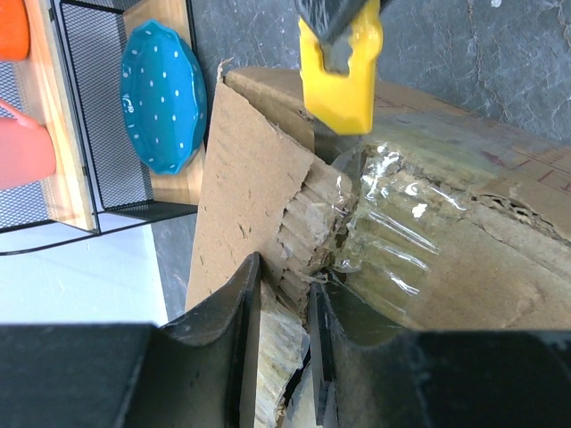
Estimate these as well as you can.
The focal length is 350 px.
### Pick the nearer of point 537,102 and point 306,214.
point 306,214

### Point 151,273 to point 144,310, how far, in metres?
0.073 metres

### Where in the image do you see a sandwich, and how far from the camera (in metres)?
not in frame

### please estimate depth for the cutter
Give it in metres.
0.098 metres

